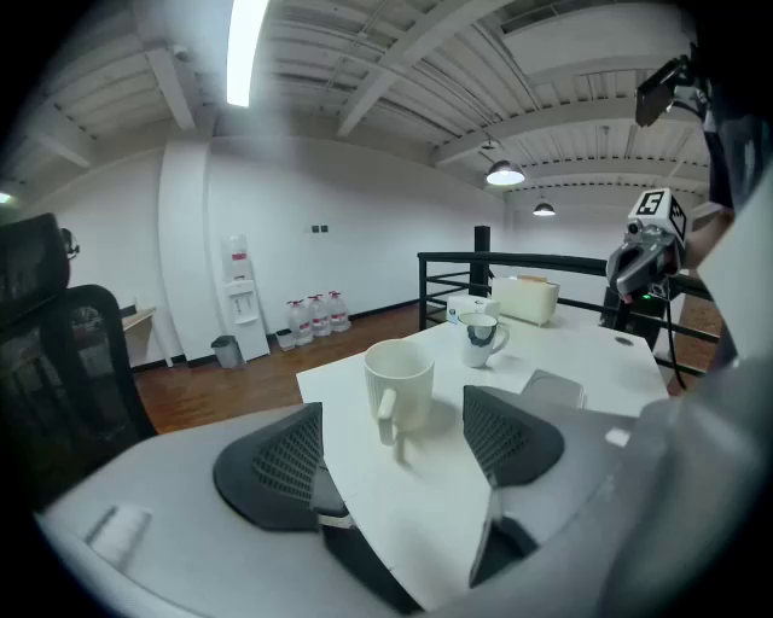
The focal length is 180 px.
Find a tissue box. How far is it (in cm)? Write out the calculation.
Location: (463, 303)
Edges: (447, 309), (499, 309)
Size in the image = 499 − 447 = 52 px
Actual size ≈ 15.1 cm
Distance = focal length × actual size ÷ size in the image = 180 × 15.1 ÷ 52 = 52.3 cm
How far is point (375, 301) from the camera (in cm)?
248.1
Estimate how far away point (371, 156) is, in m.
1.955
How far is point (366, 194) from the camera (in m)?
2.076
